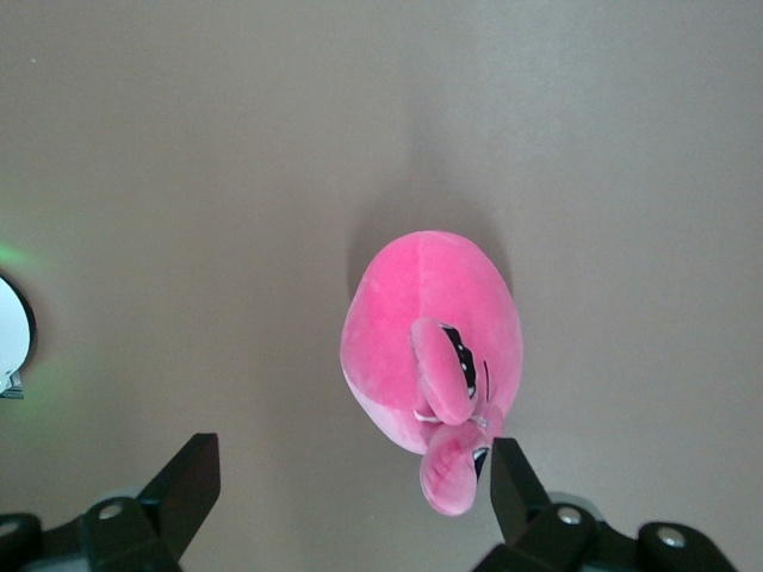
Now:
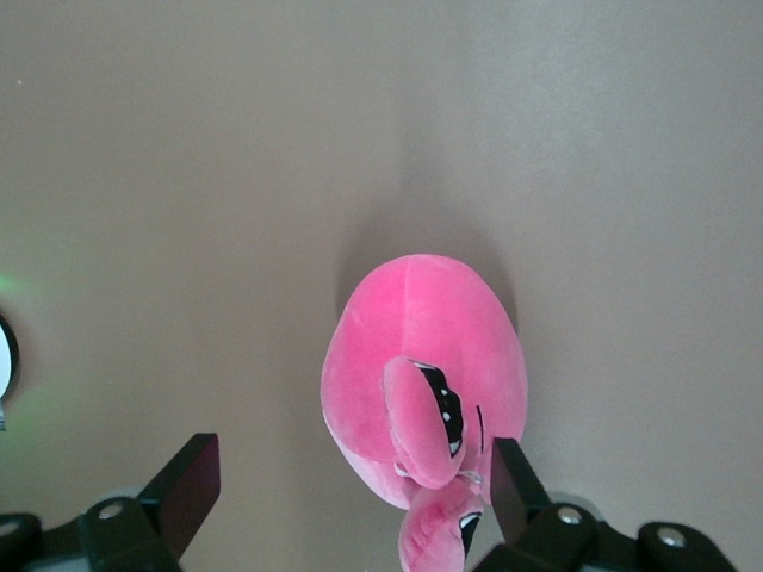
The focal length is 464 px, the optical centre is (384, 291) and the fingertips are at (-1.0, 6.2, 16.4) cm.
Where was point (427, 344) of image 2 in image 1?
[441, 309]
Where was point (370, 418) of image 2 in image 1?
[392, 373]
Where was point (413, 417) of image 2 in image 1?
[440, 366]
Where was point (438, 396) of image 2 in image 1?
[457, 350]
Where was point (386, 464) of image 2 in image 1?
[407, 411]
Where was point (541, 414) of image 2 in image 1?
[533, 373]
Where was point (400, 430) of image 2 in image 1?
[430, 376]
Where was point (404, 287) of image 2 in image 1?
[419, 259]
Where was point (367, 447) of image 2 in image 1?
[390, 397]
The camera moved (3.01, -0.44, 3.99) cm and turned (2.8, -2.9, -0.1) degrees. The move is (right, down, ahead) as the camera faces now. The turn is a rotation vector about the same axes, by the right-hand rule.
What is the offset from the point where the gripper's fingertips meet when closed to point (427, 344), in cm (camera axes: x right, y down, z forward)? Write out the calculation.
In image 1: (441, 309)
Lens distortion: small
Corrected for the turn = (441, 309) rotated by (-2.8, 2.9, 0.1) degrees = (465, 332)
Disparity in x = 465 - 427 = 38 px
Pixels from centre = 465 - 384 = 81 px
Depth = (focal length * move right - pixels from centre * move ahead) / disparity = (464 * 3.01 - 81 * 3.99) / 38 = (1396.64 - 323.19) / 38 = 1073.45 / 38 = 28.2 cm
Right of the camera = (x - centre x) * depth / focal length = (427 - 384) * 28.2 / 464 = 2.6 cm
Down from the camera = (y - centre y) * depth / focal length = (344 - 291) * 28.2 / 464 = 3.2 cm
Offset = (right, down, depth) - fingertips = (2.6, 3.2, 28.2) - (-1.0, 6.2, 16.4) = (3.6, -3.0, 11.8) cm
If I closed now, would that point be between the fingertips? no
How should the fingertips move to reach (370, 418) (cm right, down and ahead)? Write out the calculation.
In image 1: (392, 373)
Lens distortion: small
Corrected for the turn = (392, 373) rotated by (-2.8, 2.9, 0.1) degrees = (416, 397)
Disparity in x = 416 - 370 = 46 px
Pixels from centre = 416 - 384 = 32 px
Depth = (focal length * move right - pixels from centre * move ahead) / disparity = (464 * 3.01 - 32 * 3.99) / 46 = (1396.64 - 127.68) / 46 = 1268.96 / 46 = 27.6 cm
Right of the camera = (x - centre x) * depth / focal length = (370 - 384) * 27.6 / 464 = -0.8 cm
Down from the camera = (y - centre y) * depth / focal length = (418 - 291) * 27.6 / 464 = 7.6 cm
Offset = (right, down, depth) - fingertips = (-0.8, 7.6, 27.6) - (-1.0, 6.2, 16.4) = (0.2, 1.4, 11.2) cm
If I closed now, would that point be between the fingertips? no
